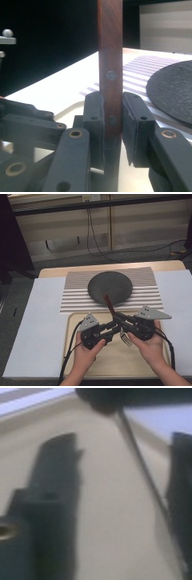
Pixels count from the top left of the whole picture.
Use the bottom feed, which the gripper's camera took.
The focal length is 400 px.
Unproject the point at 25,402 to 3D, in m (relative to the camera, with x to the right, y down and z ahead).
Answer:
(-0.054, -0.063, 0.300)

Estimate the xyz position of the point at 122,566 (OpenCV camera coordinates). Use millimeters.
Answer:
(13, 41, 208)

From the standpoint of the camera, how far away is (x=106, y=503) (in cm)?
23.9

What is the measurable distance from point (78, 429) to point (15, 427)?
0.048m

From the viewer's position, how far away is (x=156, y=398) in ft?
0.210

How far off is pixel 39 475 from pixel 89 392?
51mm

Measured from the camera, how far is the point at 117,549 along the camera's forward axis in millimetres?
215

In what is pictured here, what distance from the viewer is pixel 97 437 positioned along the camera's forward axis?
0.941ft

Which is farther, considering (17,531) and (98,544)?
(98,544)

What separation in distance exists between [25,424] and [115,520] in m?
0.092

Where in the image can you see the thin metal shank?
(146, 472)

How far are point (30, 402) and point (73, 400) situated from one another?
0.109 feet

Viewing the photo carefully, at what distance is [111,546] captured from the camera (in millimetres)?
216

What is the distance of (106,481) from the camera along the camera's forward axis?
254 millimetres

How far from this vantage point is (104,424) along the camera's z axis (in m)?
0.303

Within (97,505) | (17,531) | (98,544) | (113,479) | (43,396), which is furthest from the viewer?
(43,396)

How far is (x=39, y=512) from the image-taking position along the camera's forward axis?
0.099 m

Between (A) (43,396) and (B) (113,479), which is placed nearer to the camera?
(B) (113,479)
